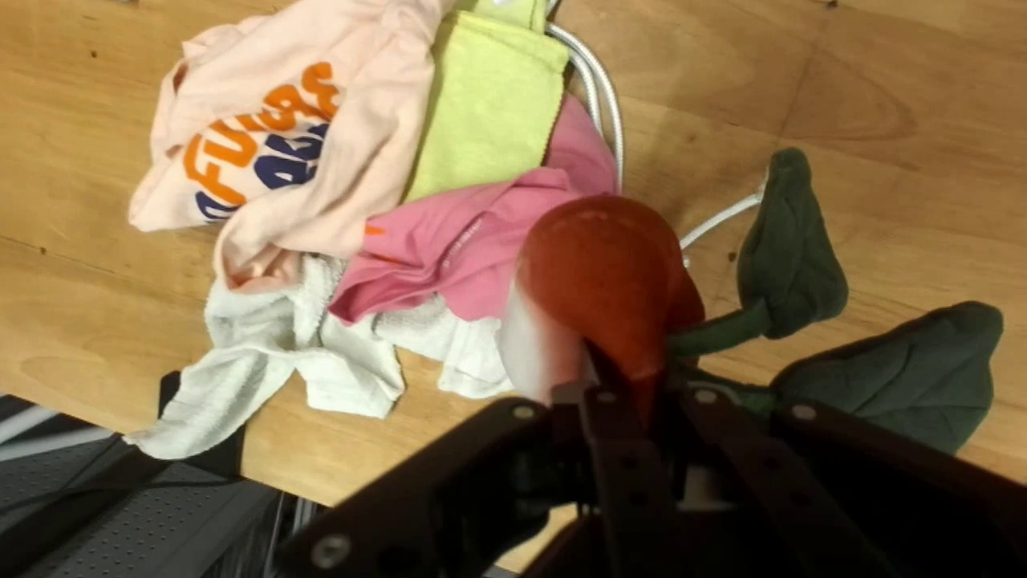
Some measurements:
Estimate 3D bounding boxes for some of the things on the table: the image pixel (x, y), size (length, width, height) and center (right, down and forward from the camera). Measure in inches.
1. pink cloth: [462, 246], [7.2, 3.2, 3.5], [-0.8, -1.3, 14.5] in

